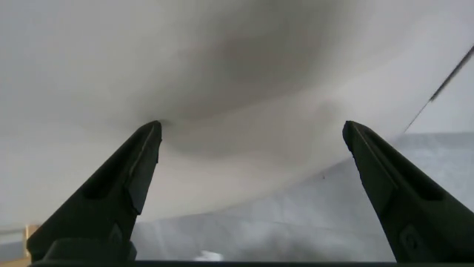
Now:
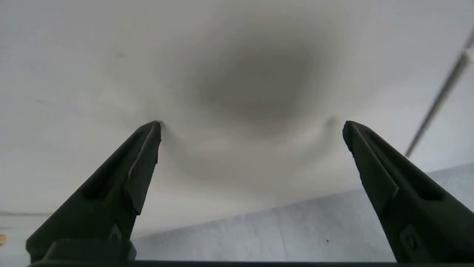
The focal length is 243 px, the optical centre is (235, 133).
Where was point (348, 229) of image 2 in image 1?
[348, 167]
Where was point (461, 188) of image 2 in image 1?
[467, 152]
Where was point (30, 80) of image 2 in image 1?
out of view
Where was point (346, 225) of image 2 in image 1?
[347, 163]
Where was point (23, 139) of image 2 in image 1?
out of view
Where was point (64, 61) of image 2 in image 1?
out of view
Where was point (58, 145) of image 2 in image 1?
out of view
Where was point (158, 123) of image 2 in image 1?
on the gripper
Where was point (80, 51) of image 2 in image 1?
out of view
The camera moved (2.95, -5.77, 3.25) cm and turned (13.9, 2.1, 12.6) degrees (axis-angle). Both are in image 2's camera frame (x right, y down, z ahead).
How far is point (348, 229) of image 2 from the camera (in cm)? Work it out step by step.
Match in image 1: (348, 167)
Lens distortion: small
With the camera's turn undone = (348, 167) rotated by (-13.9, -2.1, -12.6) degrees = (354, 202)
Shift in y = 202 − 229 = -27 px
Pixels from centre = 202 − 133 = 69 px
Depth = (focal length × move down − pixels from centre × move ahead) / shift = (243 × (-5.77) − 69 × 3.25) / (-27) = (-1402.11 − 224.25) / (-27) = -1626.36 / (-27) = 60.2 cm
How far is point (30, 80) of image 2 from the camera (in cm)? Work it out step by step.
Match in image 1: out of view, so can't triangulate
Estimated depth ≈ 9.8 cm
